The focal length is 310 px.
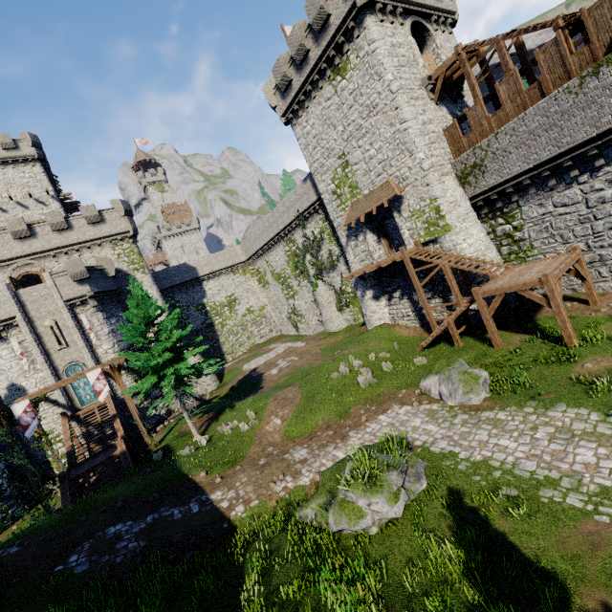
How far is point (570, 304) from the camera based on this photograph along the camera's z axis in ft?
51.6

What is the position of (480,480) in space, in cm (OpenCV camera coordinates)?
(502, 502, 880)

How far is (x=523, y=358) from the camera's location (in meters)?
13.3

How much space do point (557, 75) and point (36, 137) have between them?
5426 centimetres

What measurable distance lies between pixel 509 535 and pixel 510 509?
0.58 metres

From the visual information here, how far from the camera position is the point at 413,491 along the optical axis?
9250mm

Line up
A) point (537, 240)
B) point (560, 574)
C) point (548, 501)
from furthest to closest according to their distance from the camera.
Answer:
point (537, 240) → point (548, 501) → point (560, 574)

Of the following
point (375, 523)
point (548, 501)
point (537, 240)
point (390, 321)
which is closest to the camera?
point (548, 501)

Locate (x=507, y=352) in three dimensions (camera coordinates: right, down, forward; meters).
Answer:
(9.70, 2.24, 14.75)

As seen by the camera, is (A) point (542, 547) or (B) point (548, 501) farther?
(B) point (548, 501)

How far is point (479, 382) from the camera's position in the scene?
12.4 m

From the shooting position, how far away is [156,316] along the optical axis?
66.5ft

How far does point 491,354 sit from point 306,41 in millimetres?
23214

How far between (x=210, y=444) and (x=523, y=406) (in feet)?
52.8

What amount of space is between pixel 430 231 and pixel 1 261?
120 ft

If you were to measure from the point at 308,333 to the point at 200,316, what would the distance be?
15.9 meters

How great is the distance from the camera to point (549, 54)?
13.8m

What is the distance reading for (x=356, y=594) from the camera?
6707 mm

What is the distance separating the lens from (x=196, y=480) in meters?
14.5

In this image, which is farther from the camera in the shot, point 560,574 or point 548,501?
point 548,501

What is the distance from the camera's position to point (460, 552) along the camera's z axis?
7145mm

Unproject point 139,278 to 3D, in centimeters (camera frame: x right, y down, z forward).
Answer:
(-1834, -299, 3362)

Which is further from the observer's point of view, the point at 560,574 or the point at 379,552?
the point at 379,552
